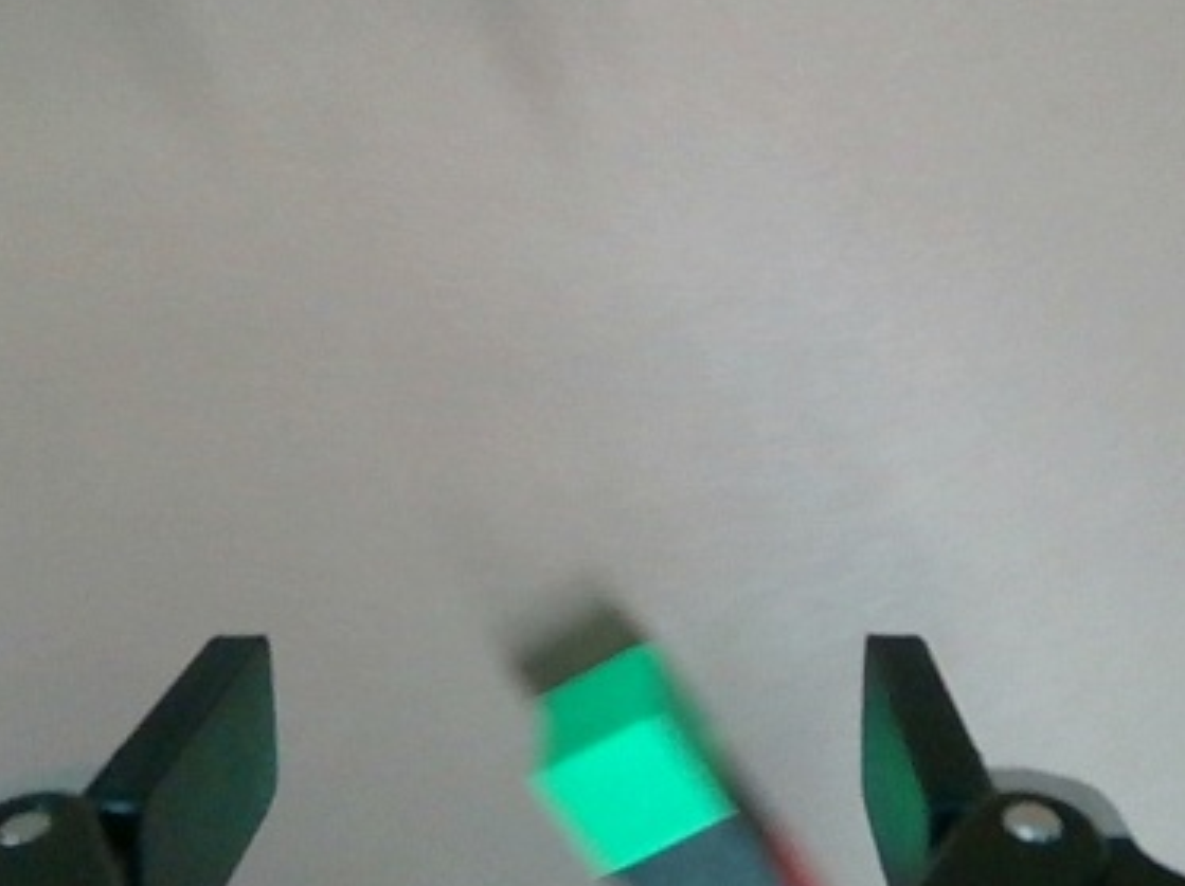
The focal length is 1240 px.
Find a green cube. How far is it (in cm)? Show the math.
Location: (630, 779)
Endpoints: (576, 676), (668, 847)
Size in pixels = sqrt((668 - 576)^2 + (847 - 676)^2) = 194 px
Actual size ≈ 4.8 cm
Depth = focal length * actual size / size in pixels = 1240 * 4.8 / 194 = 30.7 cm
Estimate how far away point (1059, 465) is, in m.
0.330
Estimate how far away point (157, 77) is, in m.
0.294
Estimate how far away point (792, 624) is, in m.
0.335
